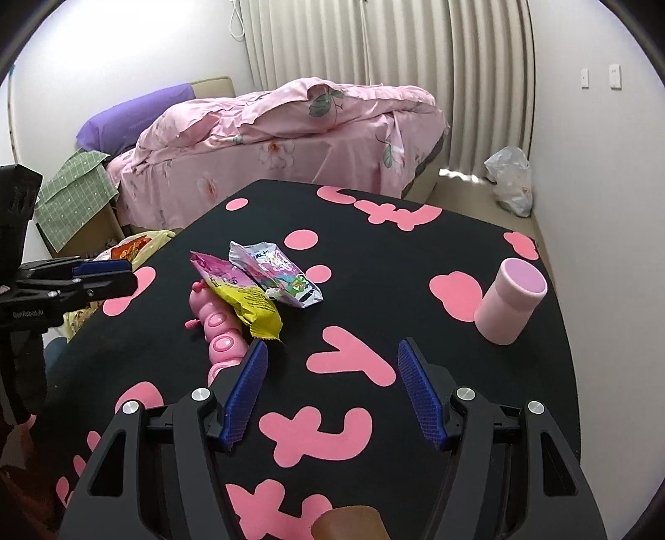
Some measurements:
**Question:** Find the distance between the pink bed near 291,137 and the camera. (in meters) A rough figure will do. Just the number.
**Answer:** 0.48

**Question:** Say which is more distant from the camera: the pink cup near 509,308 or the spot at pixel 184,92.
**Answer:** spot at pixel 184,92

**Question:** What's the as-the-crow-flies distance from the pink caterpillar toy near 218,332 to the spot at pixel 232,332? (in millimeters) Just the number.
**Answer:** 12

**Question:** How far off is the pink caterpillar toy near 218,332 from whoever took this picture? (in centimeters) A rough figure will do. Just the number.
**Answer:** 18

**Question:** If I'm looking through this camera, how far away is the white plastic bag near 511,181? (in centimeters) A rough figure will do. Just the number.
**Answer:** 124

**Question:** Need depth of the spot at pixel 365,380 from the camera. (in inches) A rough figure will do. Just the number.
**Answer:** 7

